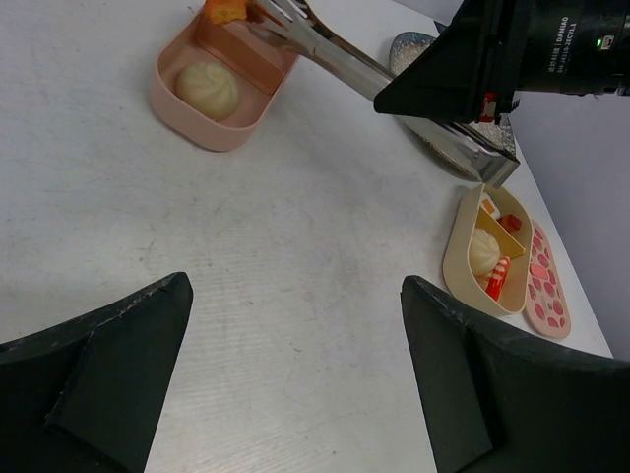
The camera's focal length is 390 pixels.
Operator: Does the spot at (140, 156) appear deeper in the image than the spot at (534, 427)? True or false?
Robot: true
Operator: The spot at (524, 106) or the spot at (535, 247), farther from camera? Tell me briefly.
Robot: The spot at (524, 106), I'd say.
Operator: is the spot at (365, 371) closer than 7 inches to the camera
True or false?
Robot: false
Operator: Depth check: which is nearer the camera, the spot at (307, 300) or the spot at (27, 421)? Answer in a sentence.
Robot: That's the spot at (27, 421).
